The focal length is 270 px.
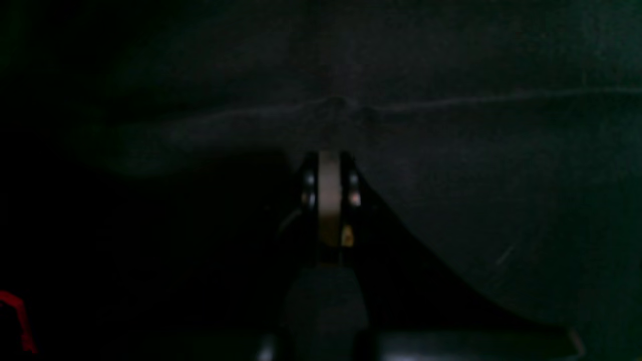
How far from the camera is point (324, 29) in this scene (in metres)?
0.12

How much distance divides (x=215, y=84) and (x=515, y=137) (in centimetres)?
14.9

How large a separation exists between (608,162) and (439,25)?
103mm

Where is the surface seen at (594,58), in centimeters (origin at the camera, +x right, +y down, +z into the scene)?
(11.7, -5.5, 11.6)

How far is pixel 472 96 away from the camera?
0.410 feet

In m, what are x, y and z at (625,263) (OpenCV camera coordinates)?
(0.154, 0.041, 0.137)

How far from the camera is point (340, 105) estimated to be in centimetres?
13.3

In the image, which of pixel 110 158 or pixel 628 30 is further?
pixel 110 158

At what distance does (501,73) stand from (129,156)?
0.20m

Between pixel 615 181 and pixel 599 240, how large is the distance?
0.03m

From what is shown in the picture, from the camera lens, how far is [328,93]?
0.13m

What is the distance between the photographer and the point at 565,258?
0.14 meters

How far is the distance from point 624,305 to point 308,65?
0.684ft

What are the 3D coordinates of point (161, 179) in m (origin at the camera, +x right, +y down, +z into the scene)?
(-0.096, -0.002, 0.158)

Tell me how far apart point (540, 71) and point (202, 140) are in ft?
0.55

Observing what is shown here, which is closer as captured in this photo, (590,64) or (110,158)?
(590,64)

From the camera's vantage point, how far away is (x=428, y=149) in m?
0.13

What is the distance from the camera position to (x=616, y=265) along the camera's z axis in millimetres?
137

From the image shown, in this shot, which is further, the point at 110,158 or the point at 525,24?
the point at 110,158

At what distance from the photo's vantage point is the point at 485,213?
0.457ft

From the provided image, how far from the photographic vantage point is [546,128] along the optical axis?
12.6 cm
